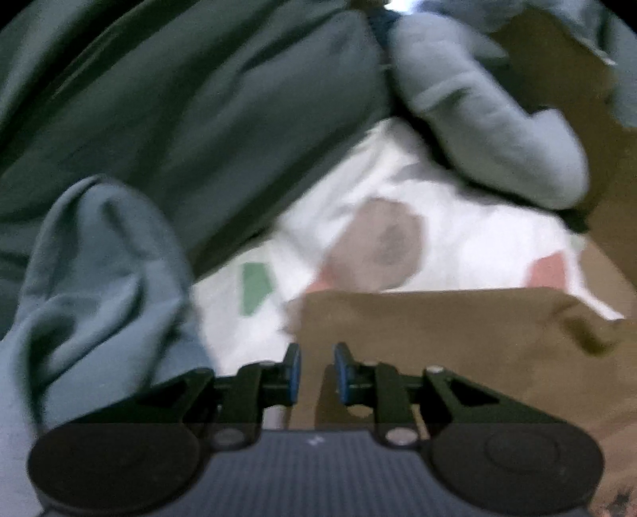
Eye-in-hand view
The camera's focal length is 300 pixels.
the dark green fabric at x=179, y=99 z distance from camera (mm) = 162
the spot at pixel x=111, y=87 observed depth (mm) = 127
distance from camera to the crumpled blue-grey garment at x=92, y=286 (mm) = 168
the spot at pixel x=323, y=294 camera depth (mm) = 229
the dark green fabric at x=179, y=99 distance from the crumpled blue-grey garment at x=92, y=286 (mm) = 146
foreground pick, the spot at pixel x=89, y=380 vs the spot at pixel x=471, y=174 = spot at pixel x=89, y=380
